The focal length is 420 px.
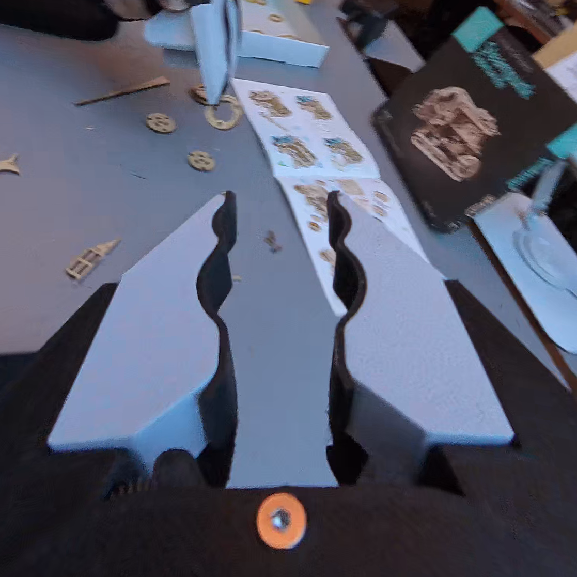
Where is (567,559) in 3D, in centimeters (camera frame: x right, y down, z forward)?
(3.3, 3.1, 5.5)

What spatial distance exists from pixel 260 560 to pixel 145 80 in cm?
44.2

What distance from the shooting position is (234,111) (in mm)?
421

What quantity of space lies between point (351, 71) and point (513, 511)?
65.1cm

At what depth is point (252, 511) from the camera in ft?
0.183

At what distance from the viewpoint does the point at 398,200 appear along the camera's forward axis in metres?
0.457

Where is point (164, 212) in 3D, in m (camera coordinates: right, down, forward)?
(-0.098, -0.065, 0.323)

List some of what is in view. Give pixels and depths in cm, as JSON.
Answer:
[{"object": "loose slotted disc", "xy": [201, 160], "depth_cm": 36.4}]

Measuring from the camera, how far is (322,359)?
0.319 meters

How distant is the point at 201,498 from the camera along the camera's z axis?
5.7 cm

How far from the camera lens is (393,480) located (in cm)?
6.4

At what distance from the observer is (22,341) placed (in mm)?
241

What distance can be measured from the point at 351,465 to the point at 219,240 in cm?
22.5

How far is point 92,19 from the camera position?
1.246 feet
